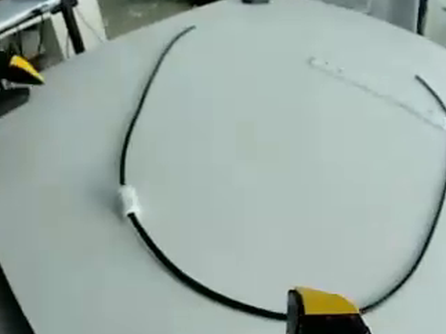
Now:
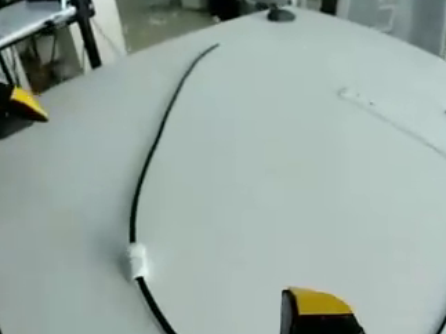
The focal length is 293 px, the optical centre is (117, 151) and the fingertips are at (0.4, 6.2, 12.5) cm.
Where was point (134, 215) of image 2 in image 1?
[122, 168]
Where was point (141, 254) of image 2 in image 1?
[131, 195]
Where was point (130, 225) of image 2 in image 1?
[119, 175]
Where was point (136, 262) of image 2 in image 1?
[127, 201]
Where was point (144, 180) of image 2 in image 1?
[129, 141]
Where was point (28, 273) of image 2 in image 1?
[29, 226]
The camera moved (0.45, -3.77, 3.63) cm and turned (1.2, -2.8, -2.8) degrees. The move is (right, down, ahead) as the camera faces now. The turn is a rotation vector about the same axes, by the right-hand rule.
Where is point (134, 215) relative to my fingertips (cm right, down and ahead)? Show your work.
Same point in image 1: (122, 168)
Lens distortion: small
Without the rotation = (122, 168) rotated by (-1.2, 2.8, 2.8) degrees = (135, 175)
Parallax in y = 175 − 215 = -40 px
Pixels from centre = 175 − 151 = 24 px
Depth = (focal length × move down − pixels from centre × move ahead) / parallax = (293 × (-3.77) − 24 × 3.63) / (-40) = (-1104.61 − 87.12) / (-40) = -1191.73 / (-40) = 29.8 cm
Right of the camera ≈ 1.8 cm
Down from the camera ≈ 6.7 cm
From the fingertips = (right, down, depth) − fingertips = (1.8, 6.7, 29.8) − (0.4, 6.2, 12.5) = (1.4, 0.5, 17.3) cm
If I closed now, would that point be between the fingertips? no
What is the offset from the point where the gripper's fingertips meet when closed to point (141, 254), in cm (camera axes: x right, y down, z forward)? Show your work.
Same point in image 1: (131, 195)
Lens distortion: small
Without the rotation = (131, 195) rotated by (-1.2, 2.8, 2.8) degrees = (143, 202)
Parallax in y = 202 − 254 = -52 px
Pixels from centre = 202 − 151 = 51 px
Depth = (focal length × move down − pixels from centre × move ahead) / parallax = (293 × (-3.77) − 51 × 3.63) / (-52) = (-1104.61 − 185.13) / (-52) = -1289.74 / (-52) = 24.8 cm
Right of the camera ≈ 2.1 cm
Down from the camera ≈ 9.2 cm
From the fingertips = (right, down, depth) − fingertips = (2.1, 9.2, 24.8) − (0.4, 6.2, 12.5) = (1.7, 3.0, 12.3) cm
If I closed now, would that point be between the fingertips? no
